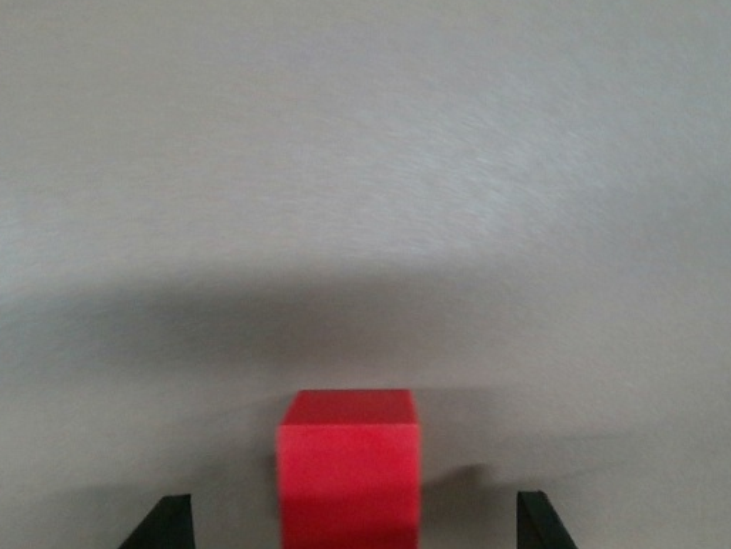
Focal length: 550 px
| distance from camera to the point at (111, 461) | 16.7 cm |
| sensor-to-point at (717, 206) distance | 16.0 cm |
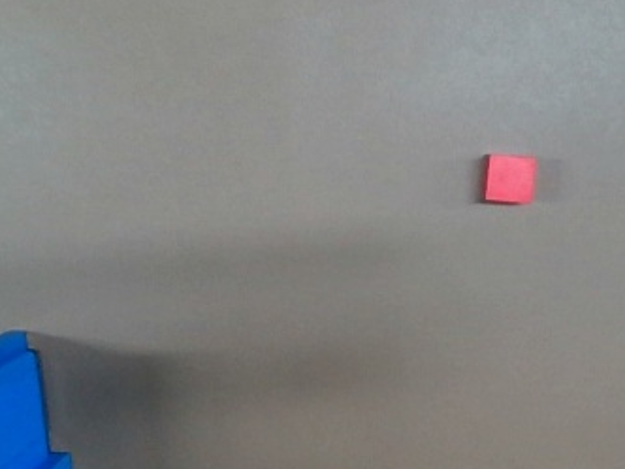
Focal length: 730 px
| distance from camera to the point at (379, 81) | 58.5 cm |
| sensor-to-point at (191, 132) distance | 61.5 cm |
